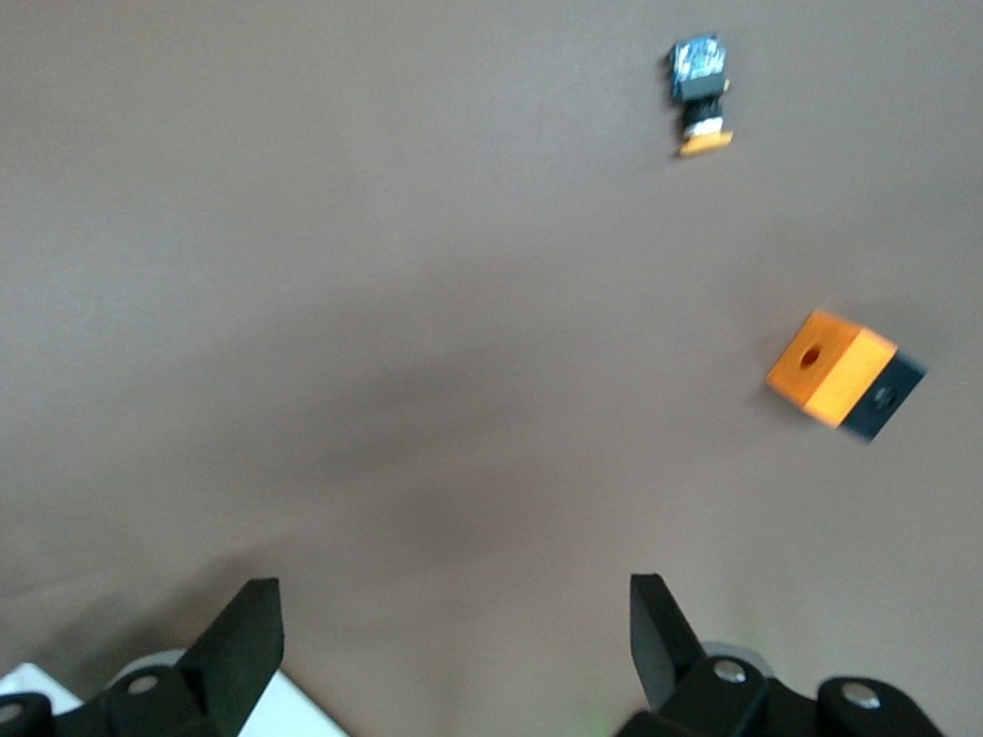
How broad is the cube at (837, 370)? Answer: About 10 cm
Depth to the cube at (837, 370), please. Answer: About 45 cm
